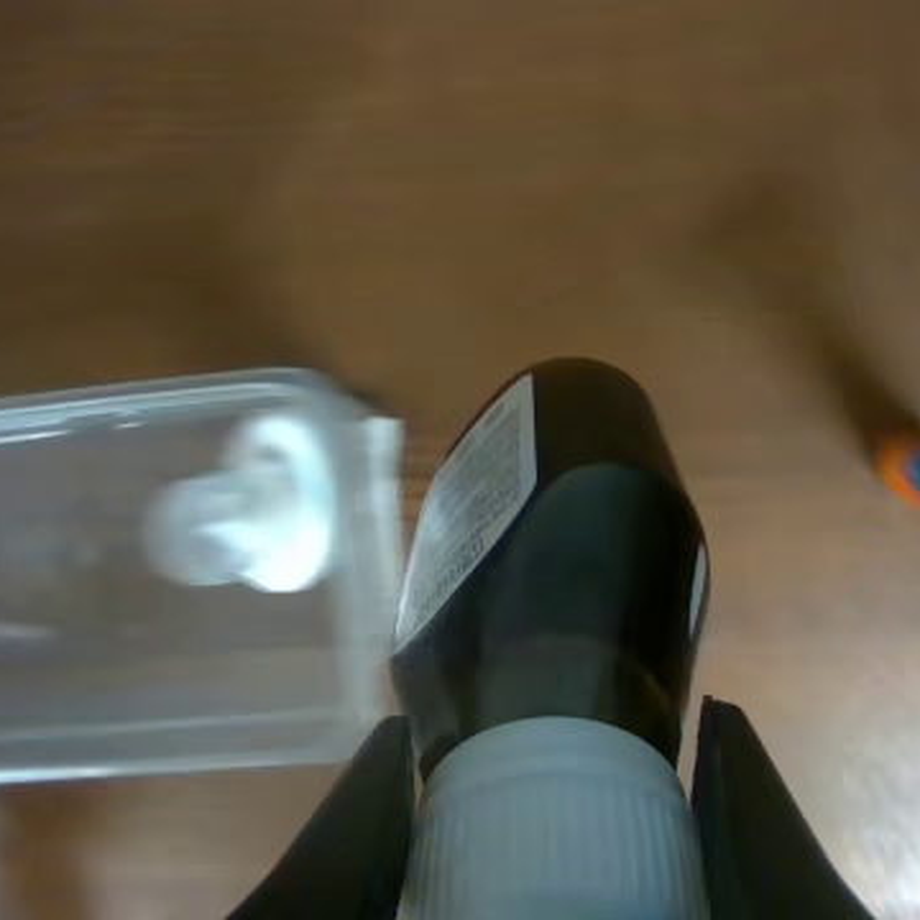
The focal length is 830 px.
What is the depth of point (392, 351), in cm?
36.5
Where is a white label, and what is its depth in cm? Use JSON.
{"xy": [484, 481], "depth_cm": 12.4}
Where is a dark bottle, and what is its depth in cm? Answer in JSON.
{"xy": [558, 563], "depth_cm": 10.1}
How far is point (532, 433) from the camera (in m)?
0.124
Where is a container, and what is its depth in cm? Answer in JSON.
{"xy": [52, 586], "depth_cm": 39.4}
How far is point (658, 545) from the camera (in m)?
0.107
